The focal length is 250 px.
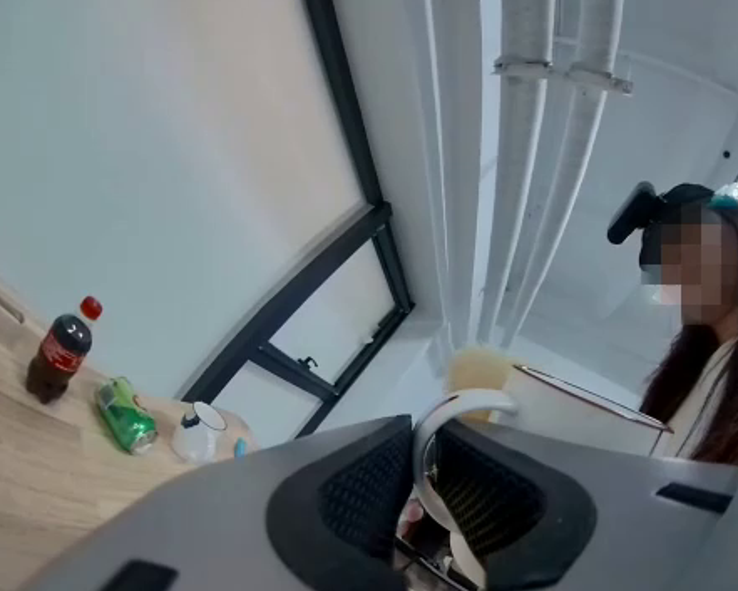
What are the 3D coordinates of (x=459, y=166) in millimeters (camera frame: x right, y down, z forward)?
(363, -548, 941)

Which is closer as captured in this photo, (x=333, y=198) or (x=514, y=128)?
(x=514, y=128)

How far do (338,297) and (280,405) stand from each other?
577mm

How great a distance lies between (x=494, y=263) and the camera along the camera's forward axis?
1283 millimetres

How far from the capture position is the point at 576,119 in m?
0.527

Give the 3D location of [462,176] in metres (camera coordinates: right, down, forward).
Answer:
(0.386, -0.515, 0.966)

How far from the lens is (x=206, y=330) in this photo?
2.811ft

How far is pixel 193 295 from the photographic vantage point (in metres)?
0.788

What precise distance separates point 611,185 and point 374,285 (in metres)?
2.206

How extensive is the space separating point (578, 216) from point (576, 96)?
6.620 ft

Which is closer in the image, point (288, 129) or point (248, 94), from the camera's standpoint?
point (248, 94)

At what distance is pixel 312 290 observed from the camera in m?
1.062

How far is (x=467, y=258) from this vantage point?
1305 millimetres

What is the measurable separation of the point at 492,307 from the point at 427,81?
140.1cm

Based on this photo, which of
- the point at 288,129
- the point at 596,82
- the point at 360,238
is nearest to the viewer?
the point at 596,82

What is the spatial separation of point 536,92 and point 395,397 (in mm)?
1621

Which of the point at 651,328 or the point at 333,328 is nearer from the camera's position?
the point at 333,328

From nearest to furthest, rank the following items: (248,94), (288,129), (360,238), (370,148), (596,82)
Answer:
(596,82)
(248,94)
(288,129)
(370,148)
(360,238)

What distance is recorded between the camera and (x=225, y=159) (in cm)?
69.5

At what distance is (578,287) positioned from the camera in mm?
2422

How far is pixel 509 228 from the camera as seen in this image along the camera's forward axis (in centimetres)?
102.4

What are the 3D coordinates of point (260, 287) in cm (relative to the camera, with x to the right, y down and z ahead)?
(-41.8, -3.1, 96.8)

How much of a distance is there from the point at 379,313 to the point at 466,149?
3.479 ft
